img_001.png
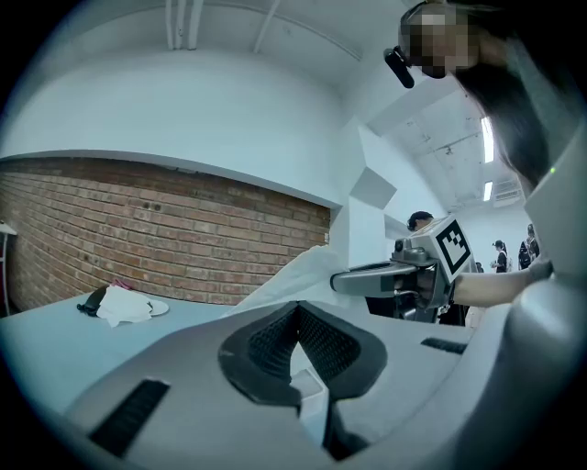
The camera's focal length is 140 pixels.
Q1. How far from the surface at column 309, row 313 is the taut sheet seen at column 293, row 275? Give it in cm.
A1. 6.9 centimetres

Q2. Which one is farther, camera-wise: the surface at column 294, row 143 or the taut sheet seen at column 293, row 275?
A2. the surface at column 294, row 143

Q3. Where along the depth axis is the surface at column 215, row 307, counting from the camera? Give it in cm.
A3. 58.2 centimetres

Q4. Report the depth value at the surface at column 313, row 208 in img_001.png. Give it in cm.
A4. 95.6 centimetres

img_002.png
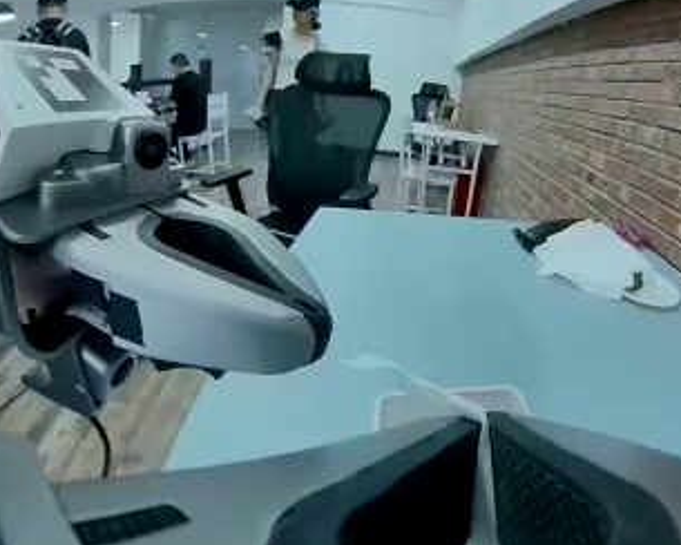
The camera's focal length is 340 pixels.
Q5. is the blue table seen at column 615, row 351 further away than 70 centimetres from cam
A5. no

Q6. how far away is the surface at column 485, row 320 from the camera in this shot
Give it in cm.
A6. 40.8 centimetres

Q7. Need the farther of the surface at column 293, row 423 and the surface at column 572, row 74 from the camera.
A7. the surface at column 572, row 74

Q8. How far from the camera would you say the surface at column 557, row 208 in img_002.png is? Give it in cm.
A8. 111.2 centimetres

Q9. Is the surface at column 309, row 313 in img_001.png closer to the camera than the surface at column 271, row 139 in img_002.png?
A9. yes

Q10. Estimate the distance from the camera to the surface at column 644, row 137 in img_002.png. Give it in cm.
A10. 57.8 centimetres

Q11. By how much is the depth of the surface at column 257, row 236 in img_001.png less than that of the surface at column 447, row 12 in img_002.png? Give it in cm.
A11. 275.2 centimetres

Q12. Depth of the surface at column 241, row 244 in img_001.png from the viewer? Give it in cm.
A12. 72.0 centimetres

